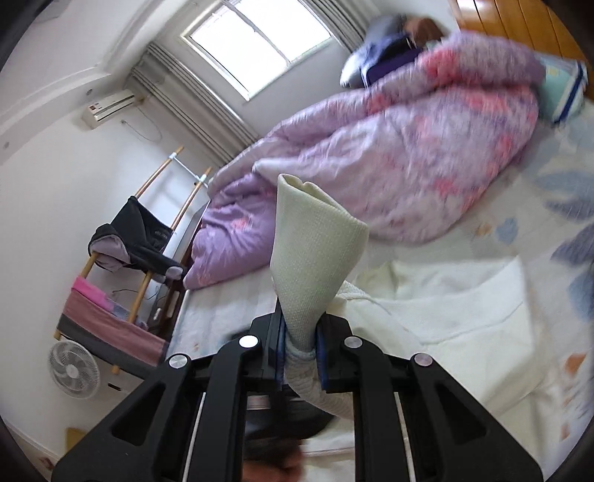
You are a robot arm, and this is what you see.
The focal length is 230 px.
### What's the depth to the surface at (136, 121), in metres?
2.146 metres

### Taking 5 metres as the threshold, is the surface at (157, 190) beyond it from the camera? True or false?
false

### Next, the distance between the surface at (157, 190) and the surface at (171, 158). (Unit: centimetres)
40.0 centimetres

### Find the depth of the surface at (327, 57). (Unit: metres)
2.009 metres

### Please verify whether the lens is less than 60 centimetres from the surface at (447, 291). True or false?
true

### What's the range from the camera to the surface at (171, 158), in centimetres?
220.8 centimetres

